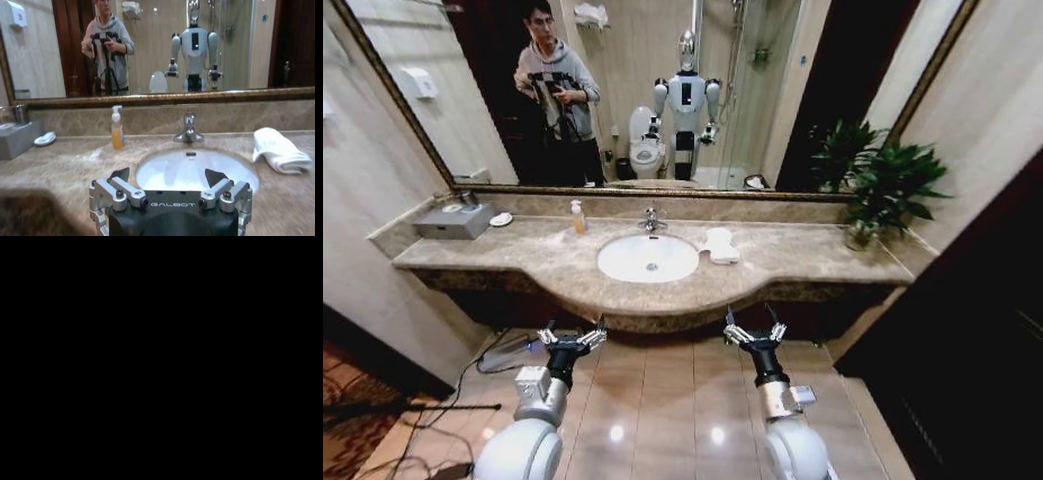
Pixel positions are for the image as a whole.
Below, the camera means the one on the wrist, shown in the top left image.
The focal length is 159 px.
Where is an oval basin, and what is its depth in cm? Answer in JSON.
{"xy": [197, 170], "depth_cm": 69.9}
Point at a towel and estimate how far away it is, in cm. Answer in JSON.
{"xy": [278, 150], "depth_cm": 55.2}
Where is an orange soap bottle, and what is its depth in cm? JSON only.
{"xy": [116, 130], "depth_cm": 75.4}
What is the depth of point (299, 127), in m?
0.796
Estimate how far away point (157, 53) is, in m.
3.013
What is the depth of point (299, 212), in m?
0.404
